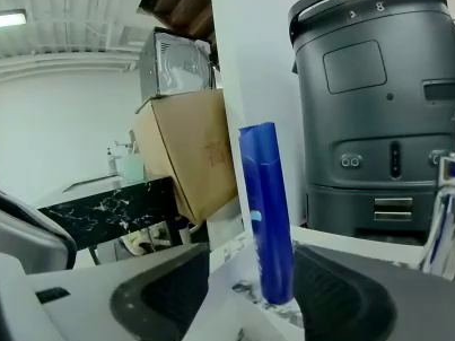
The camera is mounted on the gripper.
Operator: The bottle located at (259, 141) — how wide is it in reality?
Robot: roughly 0.030 metres
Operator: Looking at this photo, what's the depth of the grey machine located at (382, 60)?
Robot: I'd estimate 0.319 metres.
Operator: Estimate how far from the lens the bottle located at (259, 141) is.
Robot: Looks like 0.127 metres.
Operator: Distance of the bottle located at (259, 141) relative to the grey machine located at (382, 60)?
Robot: It's about 0.448 metres.
